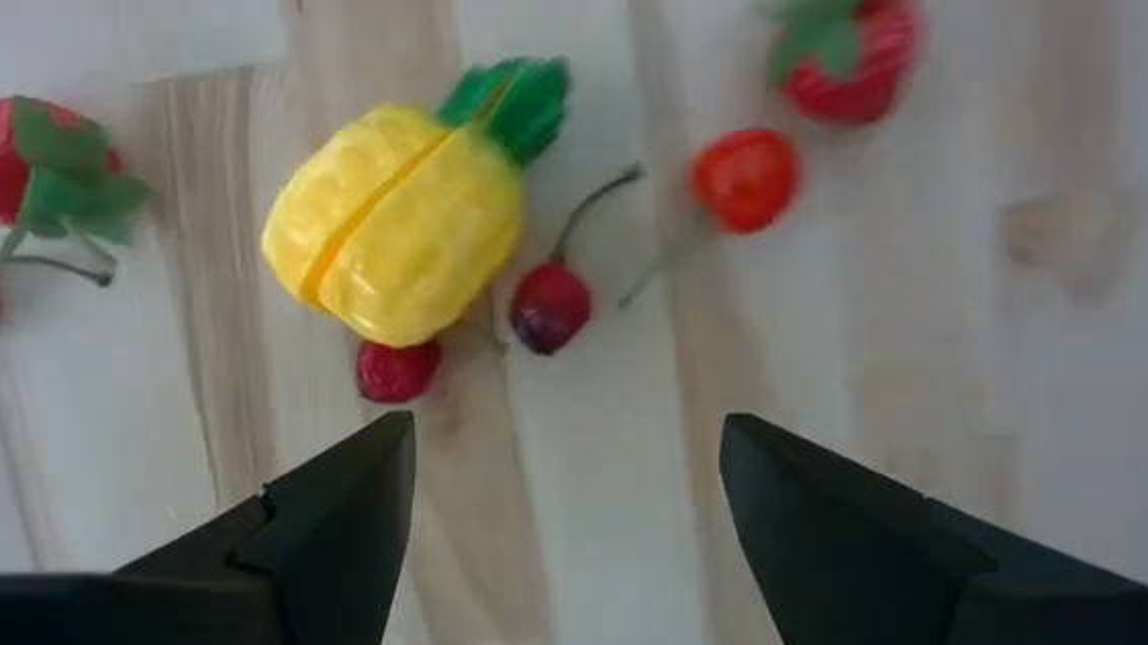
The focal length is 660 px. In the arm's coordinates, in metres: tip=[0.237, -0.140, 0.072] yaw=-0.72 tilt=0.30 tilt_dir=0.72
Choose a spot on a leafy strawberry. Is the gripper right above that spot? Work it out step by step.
Leafy strawberry: pixel (33, 160)
Where the gripper would land: (538, 381)
Error right in the image: about -0.113 m
Error up in the image: about 0.053 m
Image right, in the arm's axes = (cos(yaw), sin(yaw)) = (cos(-0.72), sin(-0.72)) = (0.752, -0.659)
Image up, in the arm's axes = (-sin(yaw), cos(yaw)) = (0.659, 0.752)
Move = error right * image right + error up * image up = -0.113 * (0.752, -0.659) + 0.053 * (0.659, 0.752) = (-0.050, 0.114) m
New position = tip + move = (0.237, -0.140) + (-0.050, 0.114) = (0.187, -0.026) m
Length of the move = sqrt((-0.050)^2 + 0.114^2) = 0.124 m
Lined up (within 0.02 m)? 0.124 >= 0.02, so no
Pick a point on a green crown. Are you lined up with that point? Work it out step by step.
Green crown: pixel (525, 111)
Where the gripper would land: (538, 381)
Error right in the image: about -0.005 m
Error up in the image: about 0.063 m
Image right, in the arm's axes = (cos(yaw), sin(yaw)) = (cos(-0.72), sin(-0.72)) = (0.752, -0.659)
Image up, in the arm's axes = (-sin(yaw), cos(yaw)) = (0.659, 0.752)
Move = error right * image right + error up * image up = -0.005 * (0.752, -0.659) + 0.063 * (0.659, 0.752) = (0.038, 0.051) m
New position = tip + move = (0.237, -0.140) + (0.038, 0.051) = (0.275, -0.089) m
Length of the move = sqrt(0.038^2 + 0.051^2) = 0.064 m
Lined up (within 0.02 m)? 0.064 >= 0.02, so no
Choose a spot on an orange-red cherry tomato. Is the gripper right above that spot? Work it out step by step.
Orange-red cherry tomato: pixel (746, 176)
Where the gripper would land: (538, 381)
Error right in the image: about 0.047 m
Error up in the image: about 0.051 m
Image right, in the arm's axes = (cos(yaw), sin(yaw)) = (cos(-0.72), sin(-0.72)) = (0.752, -0.659)
Image up, in the arm's axes = (-sin(yaw), cos(yaw)) = (0.659, 0.752)
Move = error right * image right + error up * image up = 0.047 * (0.752, -0.659) + 0.051 * (0.659, 0.752) = (0.069, 0.007) m
New position = tip + move = (0.237, -0.140) + (0.069, 0.007) = (0.306, -0.133) m
Length of the move = sqrt(0.069^2 + 0.007^2) = 0.069 m
Lined up (within 0.02 m)? 0.069 >= 0.02, so no
